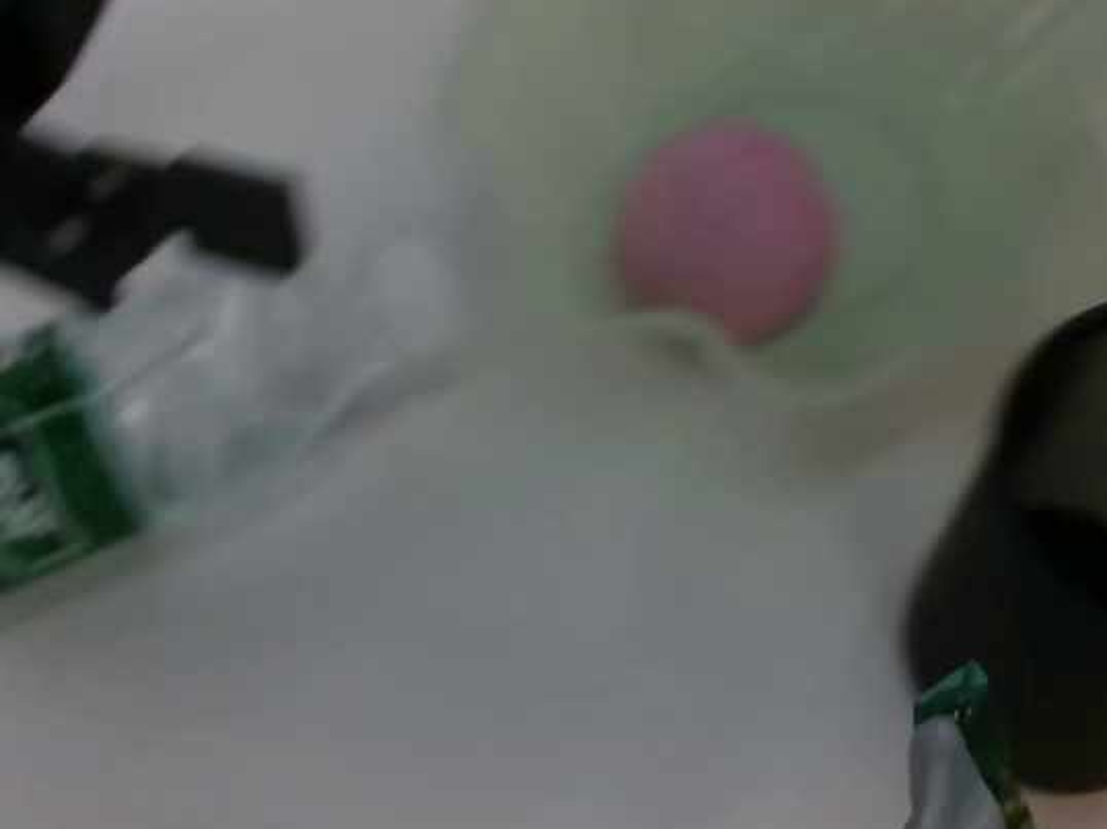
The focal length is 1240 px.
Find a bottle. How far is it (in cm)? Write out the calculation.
Location: (153, 412)
Endpoints: (164, 286), (248, 492)
Size in the image = √((248 - 164)² + (492 - 286)²) = 222 px
Actual size ≈ 6.0 cm
Depth = focal length × actual size / size in the image = 1240 × 6.0 / 222 = 33.5 cm
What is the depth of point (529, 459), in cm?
35.6
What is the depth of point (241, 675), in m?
0.326
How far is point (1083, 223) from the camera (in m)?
0.390
